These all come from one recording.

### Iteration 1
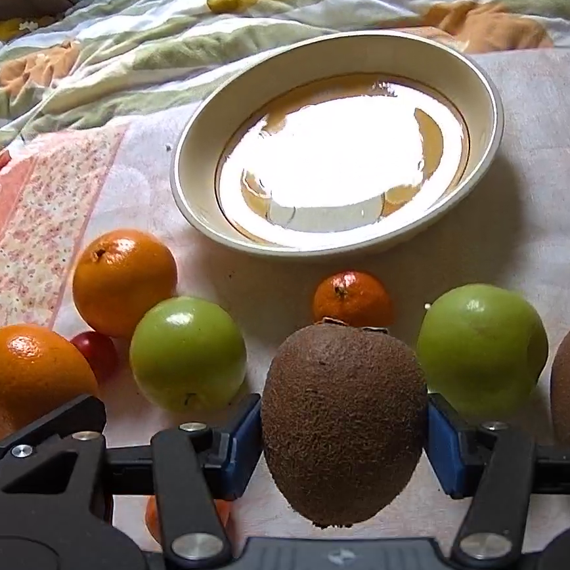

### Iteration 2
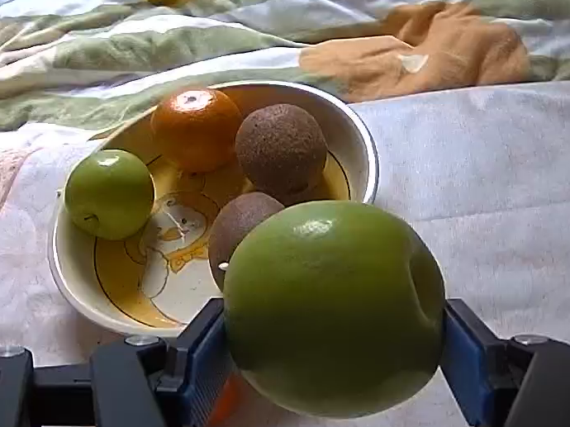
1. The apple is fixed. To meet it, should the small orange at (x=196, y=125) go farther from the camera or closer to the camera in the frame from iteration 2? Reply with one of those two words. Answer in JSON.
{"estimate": "closer"}
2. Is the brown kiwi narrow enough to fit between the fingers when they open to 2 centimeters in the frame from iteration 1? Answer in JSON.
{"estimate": false}
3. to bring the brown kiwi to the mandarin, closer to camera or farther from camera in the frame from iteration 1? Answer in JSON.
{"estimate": "farther"}
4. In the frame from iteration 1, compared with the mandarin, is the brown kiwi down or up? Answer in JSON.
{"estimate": "down"}
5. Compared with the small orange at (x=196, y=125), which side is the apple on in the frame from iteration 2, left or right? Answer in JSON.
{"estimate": "right"}
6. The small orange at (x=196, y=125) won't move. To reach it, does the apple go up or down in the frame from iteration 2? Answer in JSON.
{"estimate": "up"}
